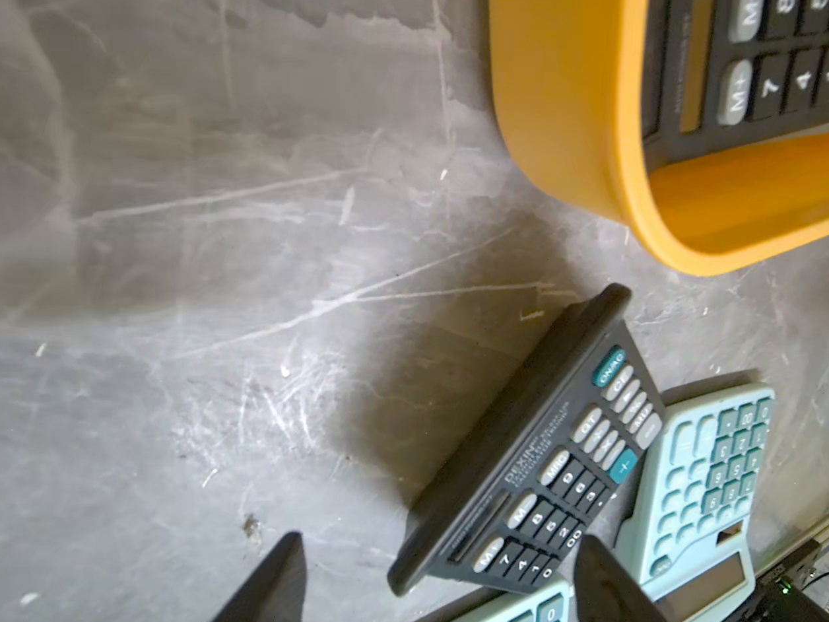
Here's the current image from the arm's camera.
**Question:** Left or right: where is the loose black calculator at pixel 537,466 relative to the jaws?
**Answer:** right

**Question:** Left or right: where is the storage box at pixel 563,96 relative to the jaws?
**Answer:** right

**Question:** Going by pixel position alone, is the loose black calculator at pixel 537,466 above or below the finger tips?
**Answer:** above

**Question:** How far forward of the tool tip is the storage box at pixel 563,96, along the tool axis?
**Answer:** 5 centimetres

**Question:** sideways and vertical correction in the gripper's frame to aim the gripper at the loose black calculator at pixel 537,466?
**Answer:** 4 centimetres to the right; 5 centimetres down

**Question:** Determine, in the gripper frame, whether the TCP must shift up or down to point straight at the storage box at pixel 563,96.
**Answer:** up

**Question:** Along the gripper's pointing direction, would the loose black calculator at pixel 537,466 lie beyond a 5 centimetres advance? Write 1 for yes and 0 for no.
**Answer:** 1

